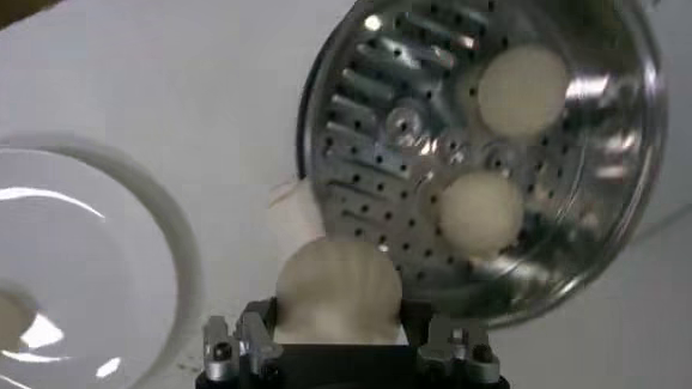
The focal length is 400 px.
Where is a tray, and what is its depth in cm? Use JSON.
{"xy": [412, 125], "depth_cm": 36.3}
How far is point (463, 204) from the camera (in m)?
0.353
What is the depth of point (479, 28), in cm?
35.6
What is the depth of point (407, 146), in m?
0.365
